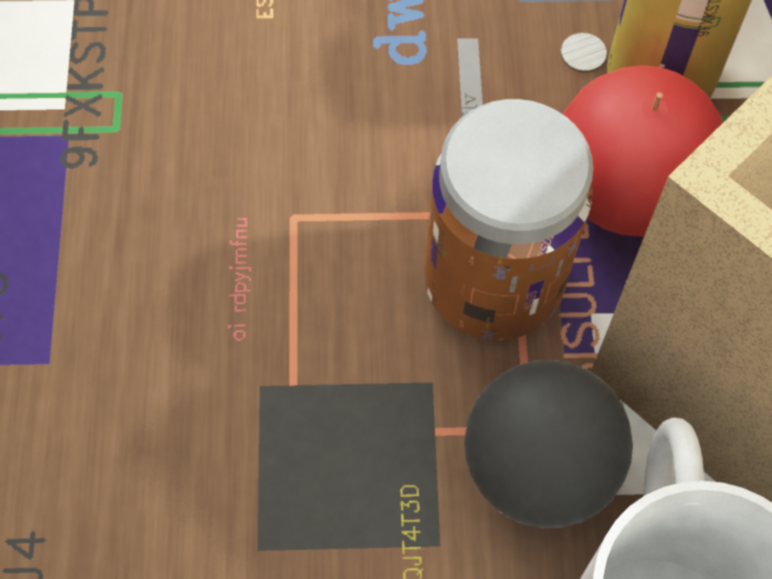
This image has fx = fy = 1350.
The distance from the ball at pixel [548, 444] to the point at [704, 192] is 123 mm.
When the coin at pixel [584, 52] and the ball at pixel [548, 444] are compared by camera distance, the farther is the coin.
The depth at the mug at pixel [686, 522] is 499 mm.
From the viewpoint of this photo, the jar at pixel [506, 217] is 502 mm away.
